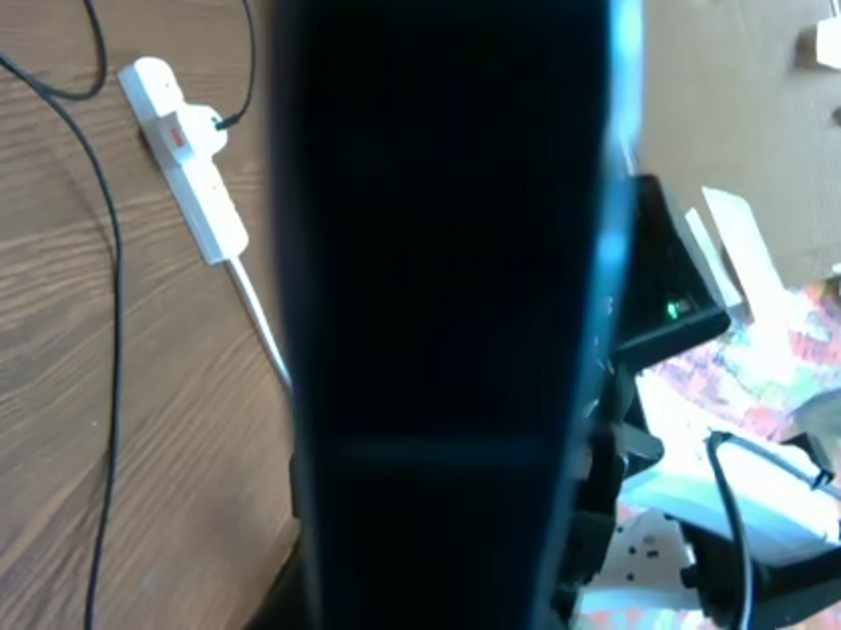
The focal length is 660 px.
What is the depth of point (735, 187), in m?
0.935
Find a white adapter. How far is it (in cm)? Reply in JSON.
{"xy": [177, 125], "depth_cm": 60.3}
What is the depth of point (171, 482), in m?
0.519
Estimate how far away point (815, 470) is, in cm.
42.3
